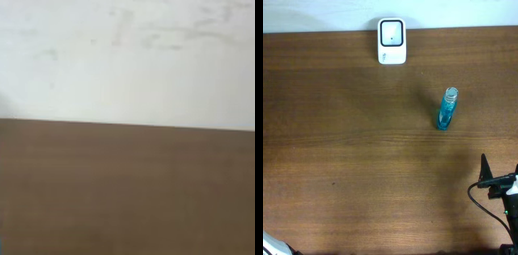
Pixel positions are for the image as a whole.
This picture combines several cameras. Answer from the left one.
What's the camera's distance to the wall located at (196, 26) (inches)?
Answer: 23.3 inches
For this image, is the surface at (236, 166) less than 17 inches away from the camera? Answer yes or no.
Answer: No
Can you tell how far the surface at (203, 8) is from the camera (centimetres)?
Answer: 58.3 centimetres
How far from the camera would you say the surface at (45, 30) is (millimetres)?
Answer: 591 millimetres
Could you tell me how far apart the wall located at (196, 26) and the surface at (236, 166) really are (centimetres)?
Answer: 19.3 centimetres
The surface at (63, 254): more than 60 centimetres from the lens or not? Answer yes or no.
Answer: No
